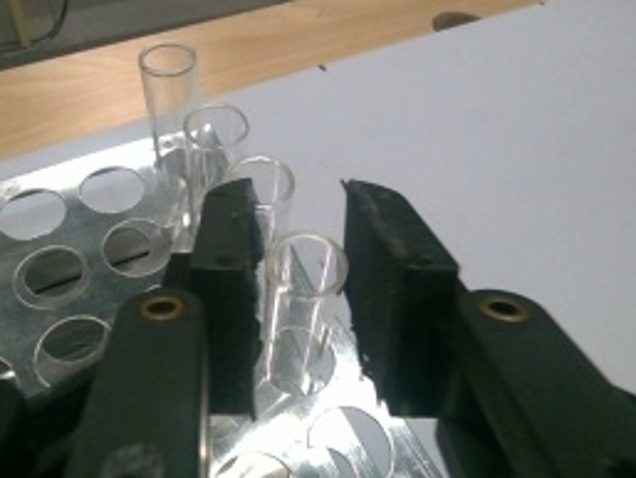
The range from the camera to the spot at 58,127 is 29.2 cm.
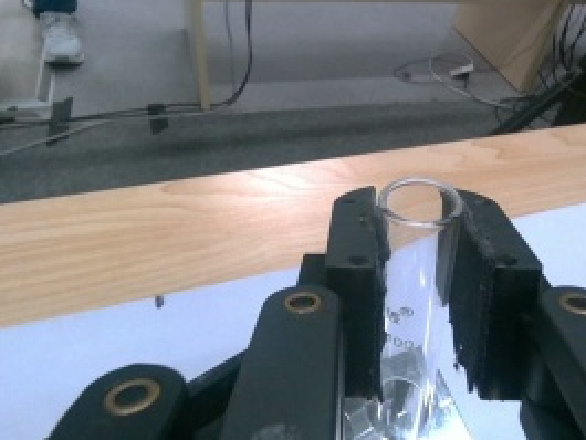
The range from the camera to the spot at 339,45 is 192.0 cm.
